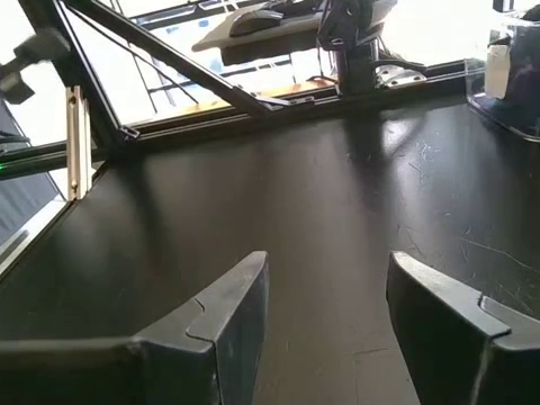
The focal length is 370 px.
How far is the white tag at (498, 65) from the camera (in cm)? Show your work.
Physical span ≈ 5.1 cm
Edges: (495, 97), (500, 45)
Span in the image = √((500 − 495)² + (97 − 45)²) = 52 px
Depth = focal length × physical span / span in the image = 370 × 5.1 / 52 = 36.3 cm
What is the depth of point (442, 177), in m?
0.325
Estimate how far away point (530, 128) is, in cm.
34.2
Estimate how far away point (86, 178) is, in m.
0.451
